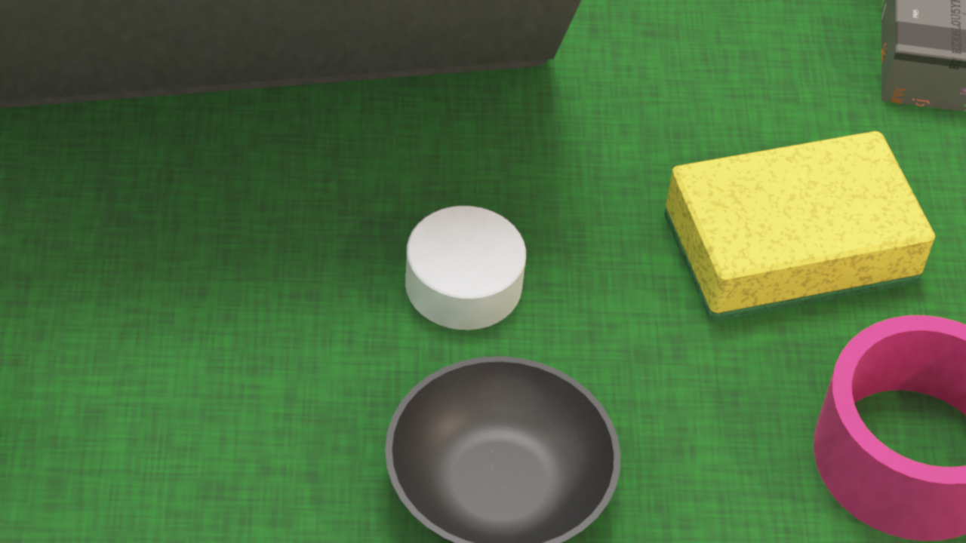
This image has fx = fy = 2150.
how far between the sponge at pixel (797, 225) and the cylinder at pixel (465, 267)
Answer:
Estimated: 16.4 cm.
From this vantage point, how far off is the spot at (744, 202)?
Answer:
Estimated at 105.8 cm.
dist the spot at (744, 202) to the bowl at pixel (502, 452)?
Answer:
It comes to 17.9 cm.
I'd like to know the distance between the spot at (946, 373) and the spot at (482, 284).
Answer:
Roughly 22.4 cm.
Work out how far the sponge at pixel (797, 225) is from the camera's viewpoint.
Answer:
I'd say 105.0 cm.
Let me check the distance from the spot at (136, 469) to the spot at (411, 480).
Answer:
About 12.7 cm, straight-line.
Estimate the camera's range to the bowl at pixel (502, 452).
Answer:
Around 99.6 cm.
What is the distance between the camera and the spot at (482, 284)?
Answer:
Around 102.8 cm.
